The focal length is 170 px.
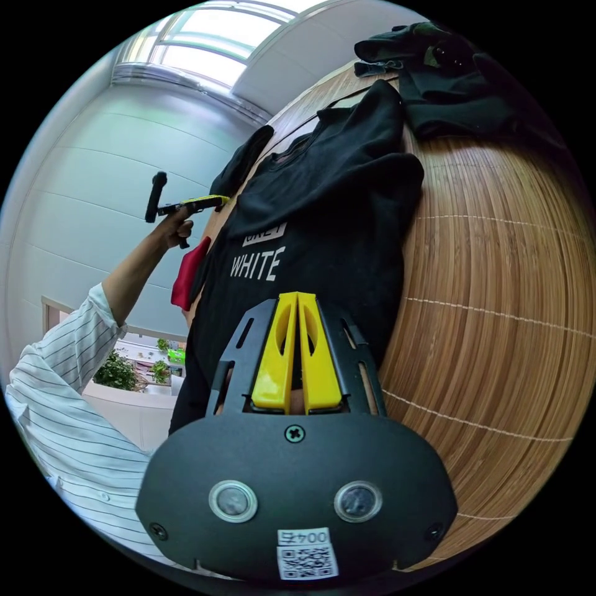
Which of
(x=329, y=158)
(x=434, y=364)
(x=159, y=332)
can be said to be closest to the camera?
(x=434, y=364)

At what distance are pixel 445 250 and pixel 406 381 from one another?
0.107 m

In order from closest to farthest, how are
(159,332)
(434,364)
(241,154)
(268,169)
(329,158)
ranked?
(434,364) < (329,158) < (268,169) < (241,154) < (159,332)

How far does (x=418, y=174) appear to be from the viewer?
0.116 m

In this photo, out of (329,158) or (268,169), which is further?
(268,169)

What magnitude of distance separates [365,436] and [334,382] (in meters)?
0.026

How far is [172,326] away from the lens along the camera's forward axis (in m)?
1.606

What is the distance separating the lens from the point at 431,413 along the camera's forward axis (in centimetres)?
8.6

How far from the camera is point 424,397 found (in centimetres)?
9.4

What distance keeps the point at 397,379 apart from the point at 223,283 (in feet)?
1.410

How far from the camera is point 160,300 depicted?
4.916 ft

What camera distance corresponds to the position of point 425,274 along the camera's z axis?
115mm

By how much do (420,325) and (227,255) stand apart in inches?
19.04

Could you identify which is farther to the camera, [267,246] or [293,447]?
[267,246]

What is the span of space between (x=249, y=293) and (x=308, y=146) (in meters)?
0.346

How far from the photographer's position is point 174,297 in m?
0.970

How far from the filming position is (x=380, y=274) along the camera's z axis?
127mm

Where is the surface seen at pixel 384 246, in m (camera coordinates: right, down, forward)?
(0.073, -0.046, 0.128)

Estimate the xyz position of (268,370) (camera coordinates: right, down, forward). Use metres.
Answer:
(-0.012, 0.029, 0.071)

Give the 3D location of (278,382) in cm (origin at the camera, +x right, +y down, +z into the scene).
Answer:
(-0.7, 3.2, 6.6)

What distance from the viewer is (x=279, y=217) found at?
0.902ft

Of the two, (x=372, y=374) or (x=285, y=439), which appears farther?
(x=372, y=374)

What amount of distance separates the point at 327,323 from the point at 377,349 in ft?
0.195
